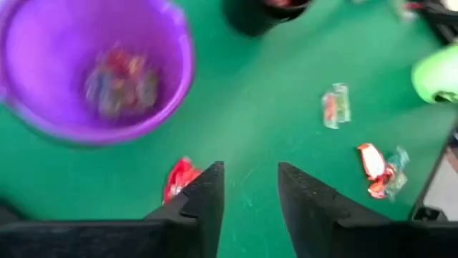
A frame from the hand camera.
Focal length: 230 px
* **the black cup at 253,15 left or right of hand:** Right.
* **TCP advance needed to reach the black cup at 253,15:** 283 millimetres.
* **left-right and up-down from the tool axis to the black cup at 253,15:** 22 millimetres right; 100 millimetres up.
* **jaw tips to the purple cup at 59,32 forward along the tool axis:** 175 millimetres.
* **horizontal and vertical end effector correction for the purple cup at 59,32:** 198 millimetres left; 71 millimetres up.
